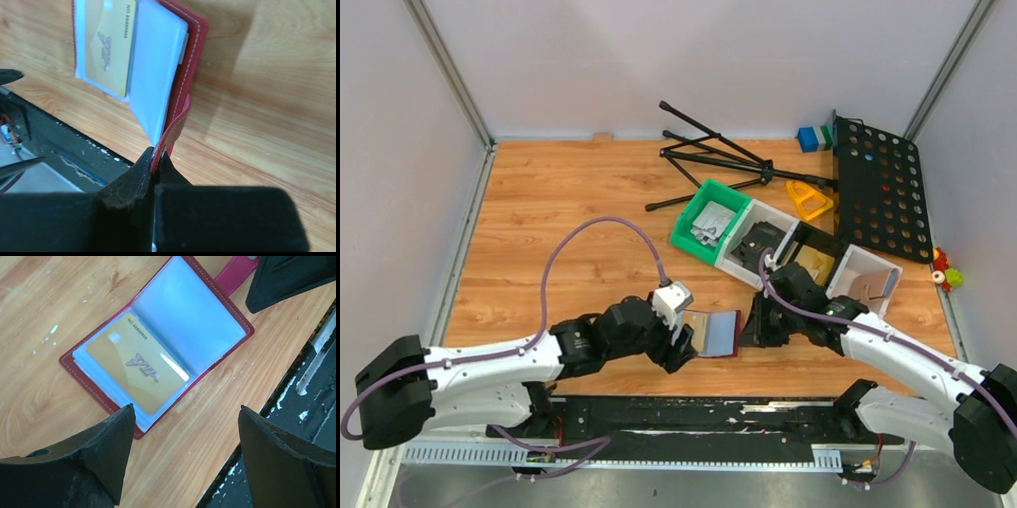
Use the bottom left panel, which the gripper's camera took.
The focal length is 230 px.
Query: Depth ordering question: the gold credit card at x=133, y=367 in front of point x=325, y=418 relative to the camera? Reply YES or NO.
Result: YES
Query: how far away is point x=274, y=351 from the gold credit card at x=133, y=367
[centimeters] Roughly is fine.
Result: around 16 cm
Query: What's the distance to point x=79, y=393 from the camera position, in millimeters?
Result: around 216 mm
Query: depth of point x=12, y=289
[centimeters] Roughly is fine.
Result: around 21 cm
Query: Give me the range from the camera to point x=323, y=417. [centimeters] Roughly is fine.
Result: around 25 cm
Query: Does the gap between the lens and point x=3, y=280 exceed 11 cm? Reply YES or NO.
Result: YES
